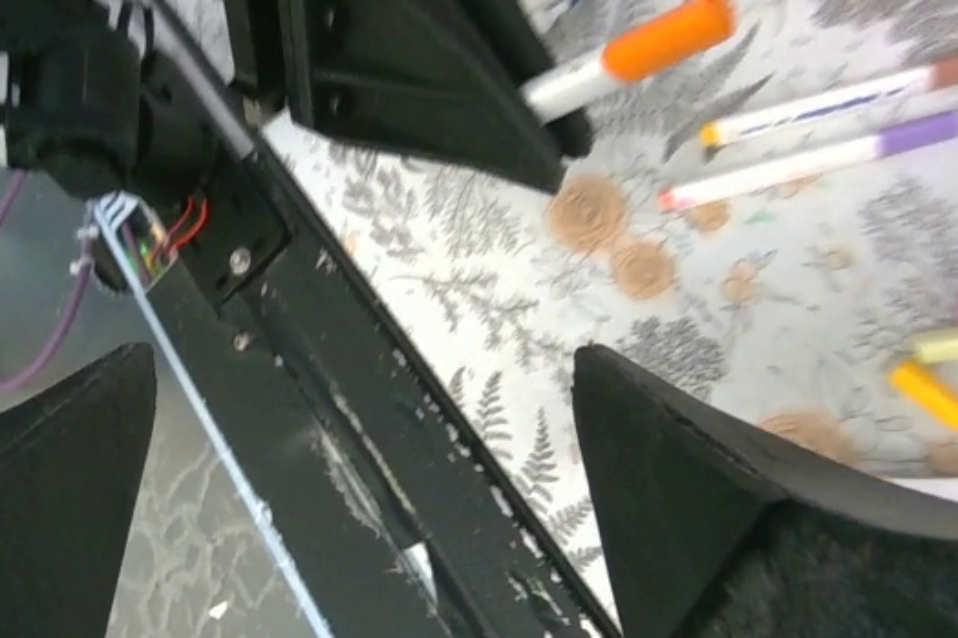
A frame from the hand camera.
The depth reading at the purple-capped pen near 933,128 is 328 millimetres.
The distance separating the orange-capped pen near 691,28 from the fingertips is 109 millimetres.
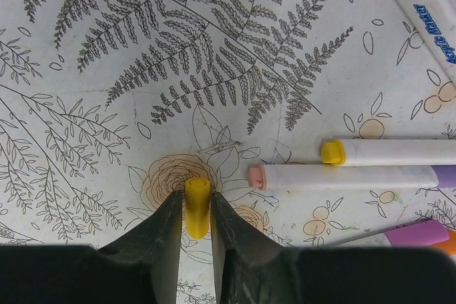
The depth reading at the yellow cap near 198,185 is 142 millimetres.
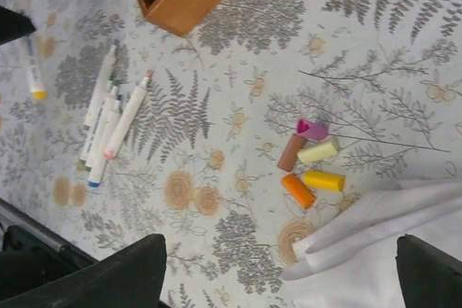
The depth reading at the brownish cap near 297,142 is 324 millimetres.
